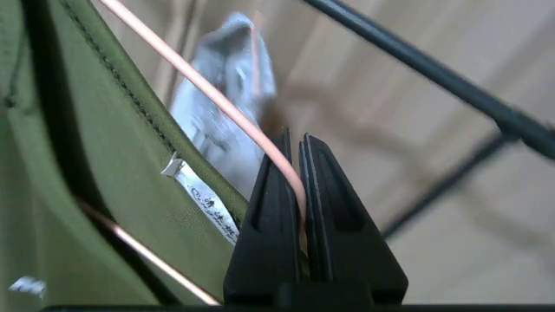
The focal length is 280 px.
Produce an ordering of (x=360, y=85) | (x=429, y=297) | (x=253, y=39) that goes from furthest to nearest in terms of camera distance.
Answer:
1. (x=429, y=297)
2. (x=360, y=85)
3. (x=253, y=39)

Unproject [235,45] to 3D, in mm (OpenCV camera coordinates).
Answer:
(-67, -178, 444)

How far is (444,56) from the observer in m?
0.483

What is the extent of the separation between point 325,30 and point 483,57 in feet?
0.877

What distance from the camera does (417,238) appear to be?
728mm

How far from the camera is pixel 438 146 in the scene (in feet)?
1.883

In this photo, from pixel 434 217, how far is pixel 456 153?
0.183 metres

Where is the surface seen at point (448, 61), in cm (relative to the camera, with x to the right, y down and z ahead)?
(29.6, -16.8, 48.3)

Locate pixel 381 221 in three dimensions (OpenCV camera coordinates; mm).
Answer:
(271, 166, 732)

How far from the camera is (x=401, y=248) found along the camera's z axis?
2.507 ft

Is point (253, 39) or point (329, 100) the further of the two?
point (329, 100)

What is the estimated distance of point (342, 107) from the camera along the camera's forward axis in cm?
60.5

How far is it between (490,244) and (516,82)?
40.5cm

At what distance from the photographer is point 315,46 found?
0.552 m

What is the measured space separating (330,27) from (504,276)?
0.743 metres

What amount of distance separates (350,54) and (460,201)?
16.14 inches

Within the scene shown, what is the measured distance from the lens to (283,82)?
0.619m

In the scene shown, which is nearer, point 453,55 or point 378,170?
point 453,55

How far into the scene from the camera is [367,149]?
0.637 metres

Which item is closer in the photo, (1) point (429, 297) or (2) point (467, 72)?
(2) point (467, 72)

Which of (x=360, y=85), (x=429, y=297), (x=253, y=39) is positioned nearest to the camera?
(x=253, y=39)

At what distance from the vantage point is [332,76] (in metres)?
0.574

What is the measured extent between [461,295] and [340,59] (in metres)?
0.749
